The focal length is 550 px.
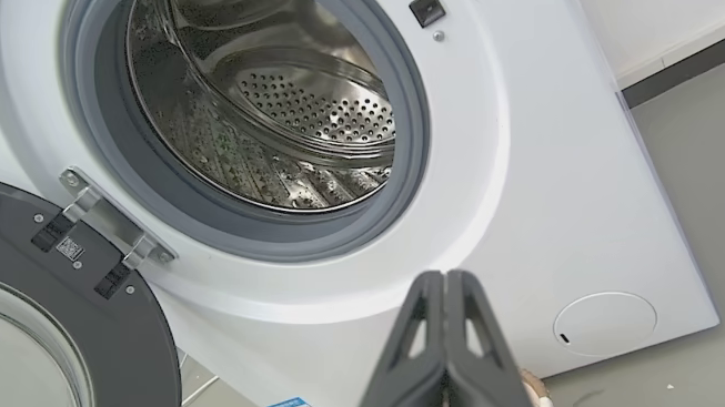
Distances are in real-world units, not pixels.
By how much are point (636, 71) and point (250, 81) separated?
2.236 feet

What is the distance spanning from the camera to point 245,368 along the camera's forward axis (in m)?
0.743

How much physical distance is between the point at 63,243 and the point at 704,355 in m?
0.700

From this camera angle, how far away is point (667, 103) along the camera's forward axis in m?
0.972

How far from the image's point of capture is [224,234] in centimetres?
63.7

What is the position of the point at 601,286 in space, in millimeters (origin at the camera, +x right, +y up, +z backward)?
(251, -87, -552)

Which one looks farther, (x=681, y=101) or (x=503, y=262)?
(x=681, y=101)

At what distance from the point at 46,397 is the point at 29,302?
0.307ft

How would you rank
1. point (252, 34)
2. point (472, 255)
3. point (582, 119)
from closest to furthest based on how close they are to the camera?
point (582, 119)
point (472, 255)
point (252, 34)

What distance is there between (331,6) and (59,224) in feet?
1.165

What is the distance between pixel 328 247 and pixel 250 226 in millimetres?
108

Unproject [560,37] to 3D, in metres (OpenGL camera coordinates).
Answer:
(0.150, 0.127, -0.416)

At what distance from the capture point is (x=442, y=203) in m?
0.547

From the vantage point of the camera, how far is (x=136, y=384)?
604 mm

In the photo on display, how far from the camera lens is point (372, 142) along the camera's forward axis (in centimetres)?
95.1

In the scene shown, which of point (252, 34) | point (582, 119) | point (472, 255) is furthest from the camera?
point (252, 34)

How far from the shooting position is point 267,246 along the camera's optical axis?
63.6 centimetres

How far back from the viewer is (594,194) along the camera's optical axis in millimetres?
489

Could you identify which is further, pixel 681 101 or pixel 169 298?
pixel 681 101

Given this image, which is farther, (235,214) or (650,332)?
(235,214)

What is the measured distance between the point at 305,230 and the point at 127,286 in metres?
0.197

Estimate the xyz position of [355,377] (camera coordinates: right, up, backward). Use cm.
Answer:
(-1.0, -22.9, -71.3)

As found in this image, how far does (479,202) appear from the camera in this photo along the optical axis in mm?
533
